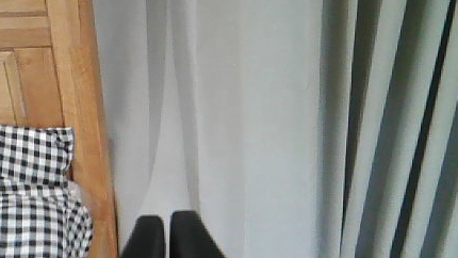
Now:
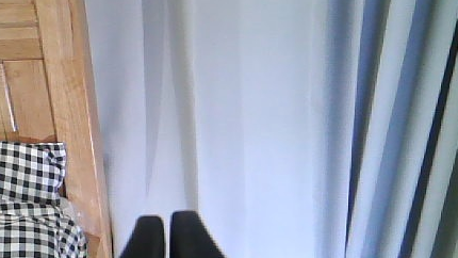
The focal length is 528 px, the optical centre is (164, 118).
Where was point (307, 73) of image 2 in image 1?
[303, 62]
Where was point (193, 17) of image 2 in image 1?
[195, 8]
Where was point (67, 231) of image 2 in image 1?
[74, 212]
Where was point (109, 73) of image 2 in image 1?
[114, 62]
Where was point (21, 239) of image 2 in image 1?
[32, 216]
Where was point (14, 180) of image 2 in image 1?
[24, 163]
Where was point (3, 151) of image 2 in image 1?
[14, 136]
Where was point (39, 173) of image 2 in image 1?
[48, 156]
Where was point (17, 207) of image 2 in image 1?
[27, 188]
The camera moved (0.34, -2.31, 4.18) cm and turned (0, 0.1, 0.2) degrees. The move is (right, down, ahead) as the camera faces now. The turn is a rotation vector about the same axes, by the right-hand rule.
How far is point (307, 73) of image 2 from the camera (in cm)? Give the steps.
In image 1: (303, 62)
Lens distortion: small
With the camera's turn undone = (303, 62) rotated by (0, -0.1, -0.2) degrees = (302, 62)
Disparity in y = 62 - 73 = -11 px
Pixels from centre = 62 - 118 = -56 px
Depth = (focal length * move down - pixels from centre * move ahead) / disparity = (528 * (-2.31) - (-56) * 4.18) / (-11) = (-1219.68 - (-234.08)) / (-11) = -985.6 / (-11) = 89.6 cm
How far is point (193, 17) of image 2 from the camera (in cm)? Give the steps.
In image 1: (195, 8)
Lens distortion: small
With the camera's turn undone = (195, 8) rotated by (0, -0.1, -0.2) degrees = (194, 8)
Disparity in y = 8 - 17 = -9 px, too small to triangulate
Depth ≈ 84.0 cm
